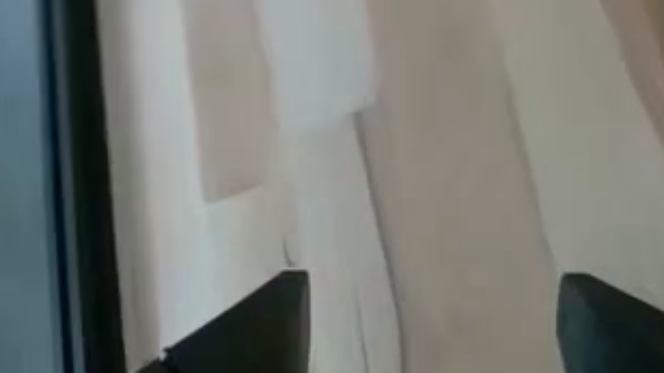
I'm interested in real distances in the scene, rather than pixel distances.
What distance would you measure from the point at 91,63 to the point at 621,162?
0.788 ft

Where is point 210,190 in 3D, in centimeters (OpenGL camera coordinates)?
(-4.8, -0.2, -28.1)

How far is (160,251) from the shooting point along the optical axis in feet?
0.96

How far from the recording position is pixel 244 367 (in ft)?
0.24

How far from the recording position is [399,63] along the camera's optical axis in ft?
0.79

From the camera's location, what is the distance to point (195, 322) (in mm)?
276

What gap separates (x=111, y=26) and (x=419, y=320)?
0.21 meters

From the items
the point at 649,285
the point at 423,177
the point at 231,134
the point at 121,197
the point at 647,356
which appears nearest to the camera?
the point at 647,356

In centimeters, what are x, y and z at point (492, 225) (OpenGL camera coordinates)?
(4.9, -1.2, -21.3)

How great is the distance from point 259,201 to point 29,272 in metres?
1.71

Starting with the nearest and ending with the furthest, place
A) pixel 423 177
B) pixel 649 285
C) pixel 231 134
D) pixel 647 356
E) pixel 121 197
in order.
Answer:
1. pixel 647 356
2. pixel 649 285
3. pixel 423 177
4. pixel 231 134
5. pixel 121 197

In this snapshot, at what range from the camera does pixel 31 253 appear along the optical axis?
1808mm

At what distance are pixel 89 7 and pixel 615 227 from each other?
260 mm

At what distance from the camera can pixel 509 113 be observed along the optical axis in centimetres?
21.4

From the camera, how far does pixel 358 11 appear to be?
9.91 inches

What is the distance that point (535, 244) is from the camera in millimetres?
204

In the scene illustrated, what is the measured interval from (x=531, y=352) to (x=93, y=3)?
0.26 metres

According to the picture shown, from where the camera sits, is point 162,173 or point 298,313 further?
point 162,173

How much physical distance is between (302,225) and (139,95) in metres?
0.11

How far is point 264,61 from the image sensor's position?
0.899ft

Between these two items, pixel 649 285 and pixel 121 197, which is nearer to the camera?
pixel 649 285

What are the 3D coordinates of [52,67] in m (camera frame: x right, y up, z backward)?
(-0.126, 0.054, -0.323)

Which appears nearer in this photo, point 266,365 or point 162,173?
point 266,365
